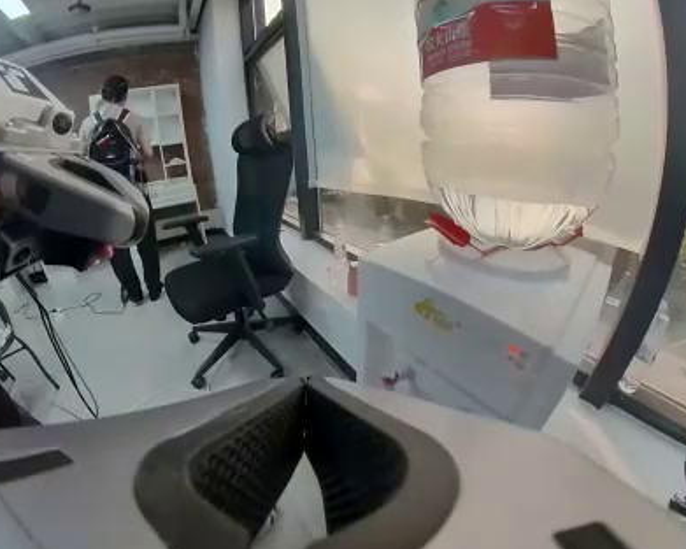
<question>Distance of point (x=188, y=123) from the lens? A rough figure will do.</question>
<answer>Depth: 99 in.</answer>
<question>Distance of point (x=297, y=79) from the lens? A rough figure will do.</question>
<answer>Depth: 53 in.</answer>
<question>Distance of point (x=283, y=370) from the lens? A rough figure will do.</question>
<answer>Depth: 49 in.</answer>
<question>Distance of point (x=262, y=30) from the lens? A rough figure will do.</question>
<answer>Depth: 59 in.</answer>
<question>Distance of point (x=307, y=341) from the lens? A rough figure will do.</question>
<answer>Depth: 58 in.</answer>
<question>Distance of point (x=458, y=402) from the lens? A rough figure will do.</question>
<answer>Depth: 13 in.</answer>
